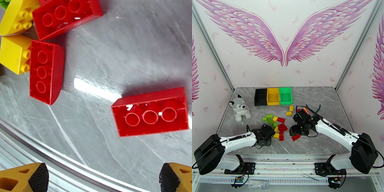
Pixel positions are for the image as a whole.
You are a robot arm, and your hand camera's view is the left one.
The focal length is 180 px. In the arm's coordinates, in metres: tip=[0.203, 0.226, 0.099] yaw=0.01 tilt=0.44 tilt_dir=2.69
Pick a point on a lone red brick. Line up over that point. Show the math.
Lone red brick: pixel (150, 112)
Spot straight below the gripper: (137, 118)
Gap right in the image ≈ 0.010 m
Gap up in the image ≈ 0.006 m
Image right, in the arm's axes = (cos(yaw), sin(yaw)) = (cos(0.01), sin(0.01)) = (1.000, 0.010)
Image up, in the arm's axes = (-sin(yaw), cos(yaw)) = (-0.010, 1.000)
Move = gap right × image right + gap up × image up = 0.010 × (1.000, 0.010) + 0.006 × (-0.010, 1.000) = (0.010, 0.006) m
New position = tip + move = (0.203, 0.226) + (0.010, 0.006) = (0.213, 0.232) m
Distance to move = √(0.010² + 0.006²) = 0.012 m
Lined up already (within 0.02 m)? 0.012 < 0.02, so yes
